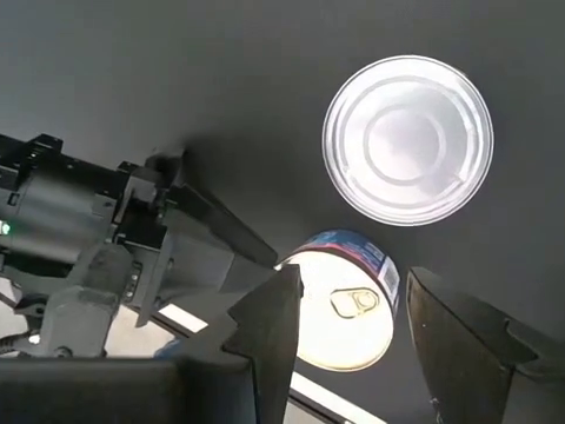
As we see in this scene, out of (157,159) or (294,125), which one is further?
(157,159)

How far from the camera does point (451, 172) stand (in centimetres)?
17.7

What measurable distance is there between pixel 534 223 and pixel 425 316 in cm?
15.6

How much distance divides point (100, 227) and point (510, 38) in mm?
219

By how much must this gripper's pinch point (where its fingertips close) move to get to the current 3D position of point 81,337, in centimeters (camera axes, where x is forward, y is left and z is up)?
(3.7, 9.4, -2.7)

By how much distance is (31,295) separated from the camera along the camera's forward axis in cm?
20.6

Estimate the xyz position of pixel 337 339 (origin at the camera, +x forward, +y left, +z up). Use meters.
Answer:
(0.233, -0.034, -0.079)

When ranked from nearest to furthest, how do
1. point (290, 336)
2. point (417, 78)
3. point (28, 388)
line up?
point (28, 388), point (290, 336), point (417, 78)

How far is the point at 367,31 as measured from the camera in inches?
8.07

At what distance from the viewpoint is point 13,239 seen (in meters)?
0.19

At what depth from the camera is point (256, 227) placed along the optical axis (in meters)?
0.29

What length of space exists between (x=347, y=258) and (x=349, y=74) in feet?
0.35

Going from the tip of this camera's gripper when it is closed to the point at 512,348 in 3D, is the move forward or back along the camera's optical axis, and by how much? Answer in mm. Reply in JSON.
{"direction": "back", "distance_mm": 50}

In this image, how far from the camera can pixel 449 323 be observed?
0.07 metres

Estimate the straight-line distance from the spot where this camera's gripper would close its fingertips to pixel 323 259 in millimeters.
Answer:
114

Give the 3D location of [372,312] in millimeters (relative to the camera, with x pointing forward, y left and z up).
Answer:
(218, -53, -59)

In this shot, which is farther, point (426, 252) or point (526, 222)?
point (426, 252)

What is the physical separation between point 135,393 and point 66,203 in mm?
179

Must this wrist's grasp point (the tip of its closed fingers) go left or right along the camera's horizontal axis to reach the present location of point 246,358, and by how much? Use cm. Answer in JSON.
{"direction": "left", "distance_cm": 2.7}

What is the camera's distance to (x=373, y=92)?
180mm

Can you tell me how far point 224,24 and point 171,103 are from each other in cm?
7.2

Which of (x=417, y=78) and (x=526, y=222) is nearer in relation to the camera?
(x=417, y=78)

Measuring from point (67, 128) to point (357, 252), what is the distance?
27.9cm

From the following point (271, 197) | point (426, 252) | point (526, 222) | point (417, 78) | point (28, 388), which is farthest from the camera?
point (271, 197)

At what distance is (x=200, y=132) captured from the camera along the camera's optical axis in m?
0.28

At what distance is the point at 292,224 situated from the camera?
274 millimetres

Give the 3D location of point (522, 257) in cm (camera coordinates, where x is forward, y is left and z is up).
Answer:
(20.6, -13.8, -2.6)
